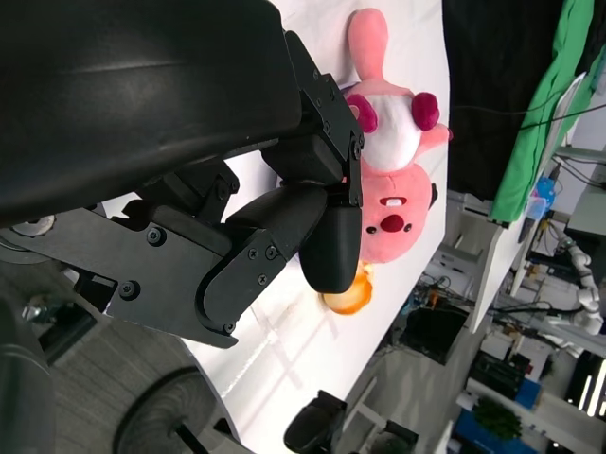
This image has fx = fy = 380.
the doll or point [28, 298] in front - The doll
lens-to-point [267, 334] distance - 43.3 centimeters
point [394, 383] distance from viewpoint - 299.1 centimeters
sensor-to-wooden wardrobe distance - Not in frame
